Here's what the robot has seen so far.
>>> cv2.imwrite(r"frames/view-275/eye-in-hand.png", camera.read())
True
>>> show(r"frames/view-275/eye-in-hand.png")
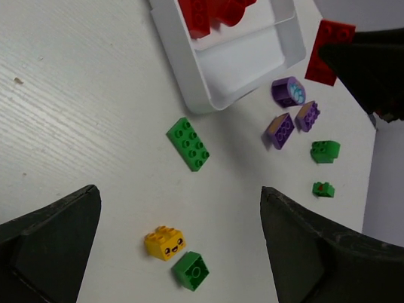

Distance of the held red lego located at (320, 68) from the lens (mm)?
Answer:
302
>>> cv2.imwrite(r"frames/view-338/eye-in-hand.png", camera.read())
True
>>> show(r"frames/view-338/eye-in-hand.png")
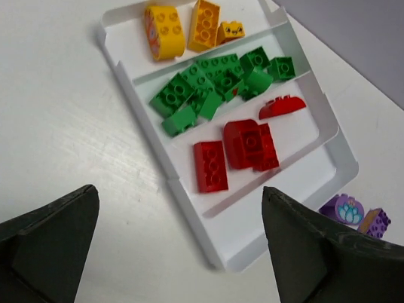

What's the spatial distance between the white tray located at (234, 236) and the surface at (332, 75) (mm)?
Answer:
327
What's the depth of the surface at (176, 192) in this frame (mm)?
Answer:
353
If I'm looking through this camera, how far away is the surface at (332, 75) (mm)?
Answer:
518
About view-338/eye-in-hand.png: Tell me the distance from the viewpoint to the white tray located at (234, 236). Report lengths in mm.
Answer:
392
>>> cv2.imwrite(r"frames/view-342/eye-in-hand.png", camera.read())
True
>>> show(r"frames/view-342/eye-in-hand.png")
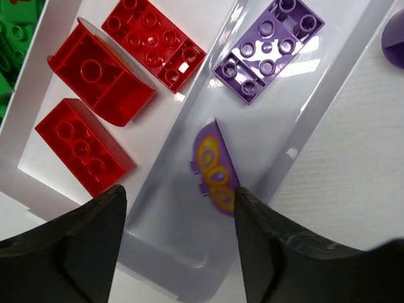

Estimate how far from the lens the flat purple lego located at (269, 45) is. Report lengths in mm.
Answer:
179
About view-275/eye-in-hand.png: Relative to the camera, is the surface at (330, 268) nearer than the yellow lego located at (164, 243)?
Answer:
yes
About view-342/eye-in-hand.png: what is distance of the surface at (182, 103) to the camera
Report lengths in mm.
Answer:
173
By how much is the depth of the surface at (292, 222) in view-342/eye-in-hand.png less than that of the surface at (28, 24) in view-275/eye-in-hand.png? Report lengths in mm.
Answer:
155
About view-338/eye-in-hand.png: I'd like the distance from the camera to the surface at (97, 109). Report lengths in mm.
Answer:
339
